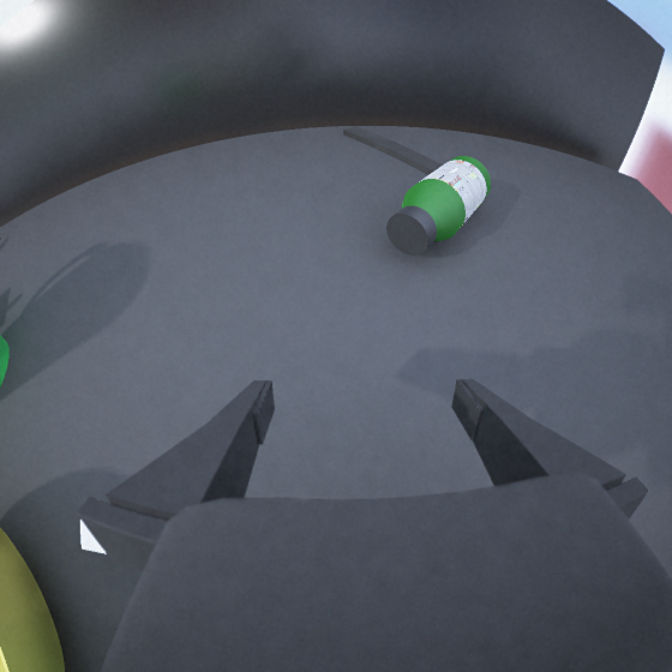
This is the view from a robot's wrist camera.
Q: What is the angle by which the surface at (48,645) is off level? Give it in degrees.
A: 63
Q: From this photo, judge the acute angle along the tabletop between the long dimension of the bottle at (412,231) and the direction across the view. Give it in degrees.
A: 51
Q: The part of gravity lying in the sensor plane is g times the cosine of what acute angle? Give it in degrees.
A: 57
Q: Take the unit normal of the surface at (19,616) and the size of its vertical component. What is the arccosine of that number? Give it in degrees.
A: 81
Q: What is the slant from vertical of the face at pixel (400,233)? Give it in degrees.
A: 0
